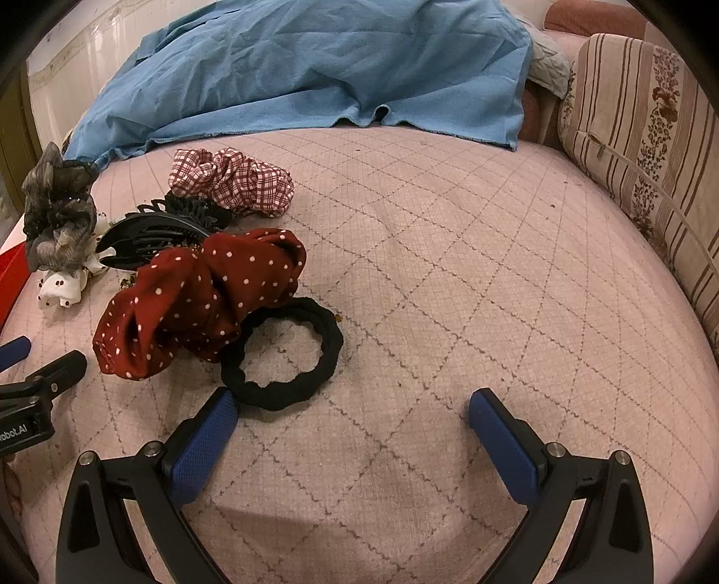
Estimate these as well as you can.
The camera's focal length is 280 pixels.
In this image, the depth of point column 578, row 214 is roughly 21 cm.
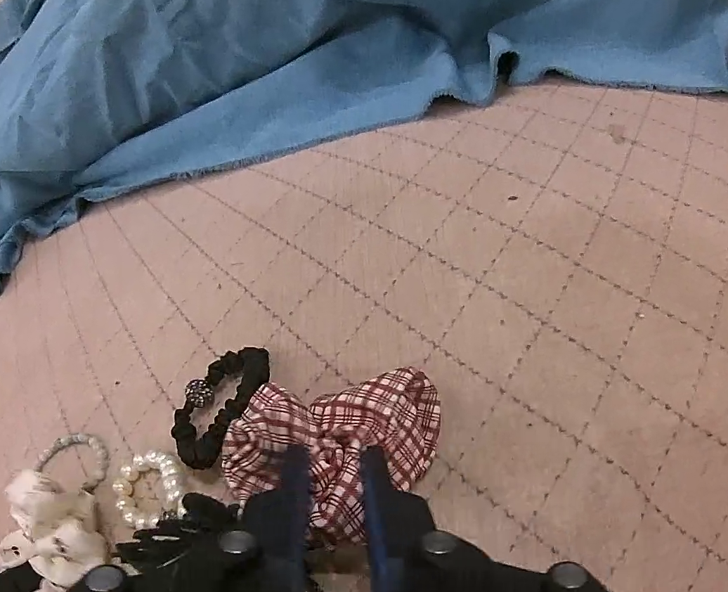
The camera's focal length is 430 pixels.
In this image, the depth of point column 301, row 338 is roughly 19 cm.
